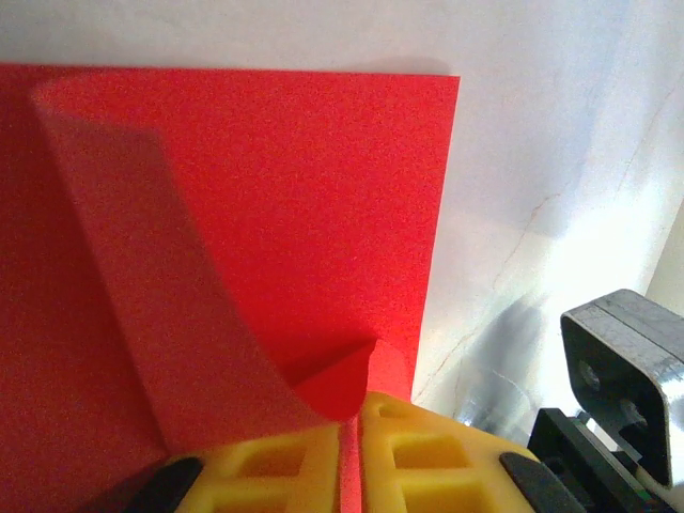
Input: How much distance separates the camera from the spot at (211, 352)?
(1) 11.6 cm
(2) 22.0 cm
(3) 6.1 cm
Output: 3
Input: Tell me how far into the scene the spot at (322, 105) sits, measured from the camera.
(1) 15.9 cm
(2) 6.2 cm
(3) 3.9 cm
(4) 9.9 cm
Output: 2
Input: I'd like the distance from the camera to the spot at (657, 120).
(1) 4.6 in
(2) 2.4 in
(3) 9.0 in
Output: 3
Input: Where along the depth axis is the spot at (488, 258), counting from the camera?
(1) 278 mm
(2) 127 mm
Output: 2
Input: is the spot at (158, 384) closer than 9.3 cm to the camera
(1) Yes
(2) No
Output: 1
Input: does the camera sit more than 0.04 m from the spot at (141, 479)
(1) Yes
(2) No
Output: 1
